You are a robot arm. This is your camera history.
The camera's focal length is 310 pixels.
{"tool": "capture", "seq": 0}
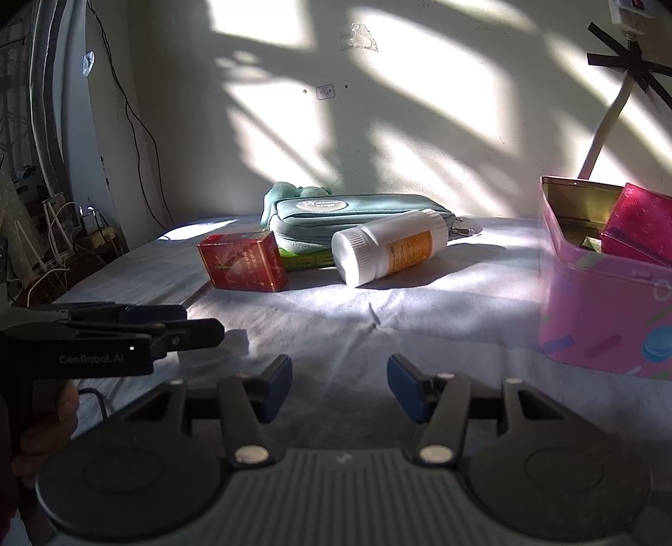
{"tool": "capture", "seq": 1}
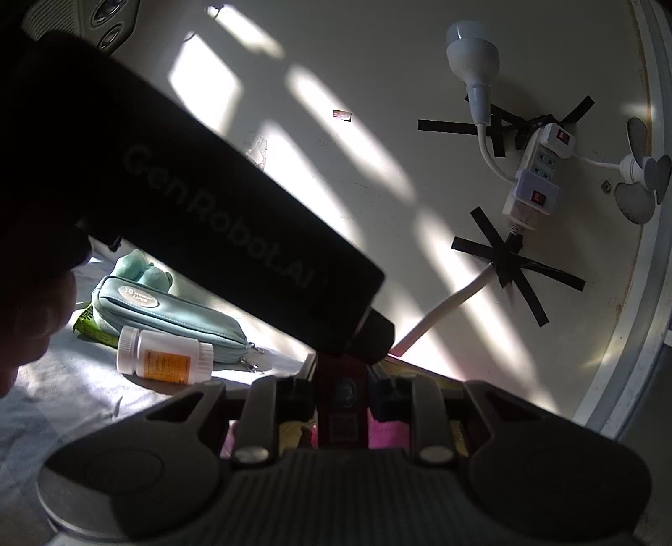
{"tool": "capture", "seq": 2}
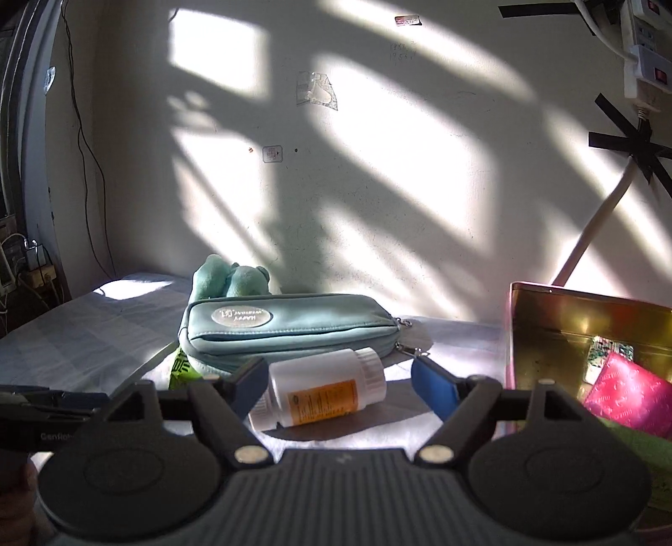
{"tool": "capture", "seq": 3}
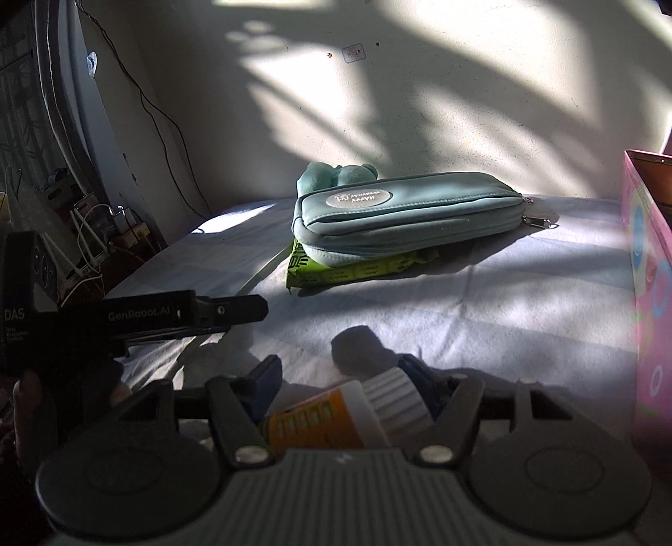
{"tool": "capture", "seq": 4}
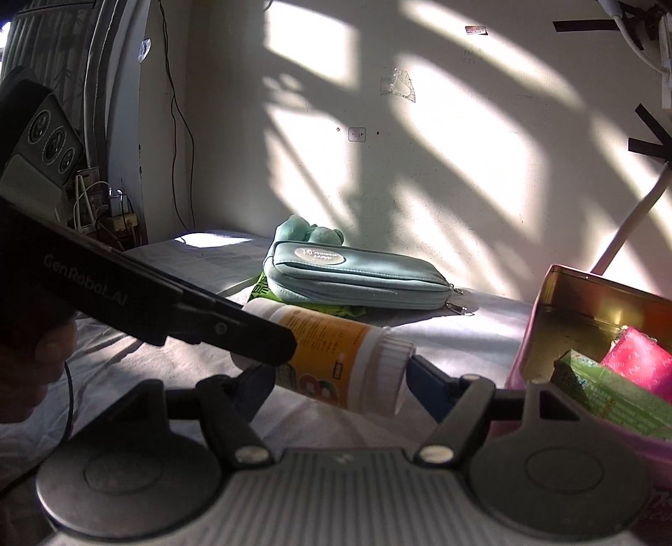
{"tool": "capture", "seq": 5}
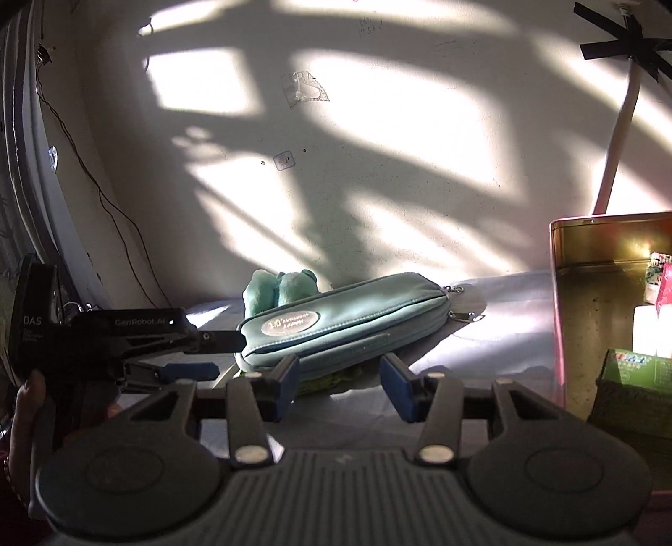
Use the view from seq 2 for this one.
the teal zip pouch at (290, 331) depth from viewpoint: 0.28 metres
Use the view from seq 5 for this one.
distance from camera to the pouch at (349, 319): 0.29 metres
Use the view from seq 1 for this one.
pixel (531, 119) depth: 0.38 metres
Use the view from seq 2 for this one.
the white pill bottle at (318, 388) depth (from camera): 0.21 metres
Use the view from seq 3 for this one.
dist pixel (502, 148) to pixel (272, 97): 0.38 metres
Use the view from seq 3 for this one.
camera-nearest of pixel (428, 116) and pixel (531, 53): Pixel (531, 53)
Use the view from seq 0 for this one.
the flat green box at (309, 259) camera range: 0.32 metres
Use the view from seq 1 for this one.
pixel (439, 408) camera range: 0.08 metres
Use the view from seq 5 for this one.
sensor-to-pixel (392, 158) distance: 0.35 metres
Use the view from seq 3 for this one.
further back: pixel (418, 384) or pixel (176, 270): Pixel (176, 270)
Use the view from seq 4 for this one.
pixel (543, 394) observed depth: 0.08 metres
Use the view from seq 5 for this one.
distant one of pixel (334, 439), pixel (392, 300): Pixel (392, 300)
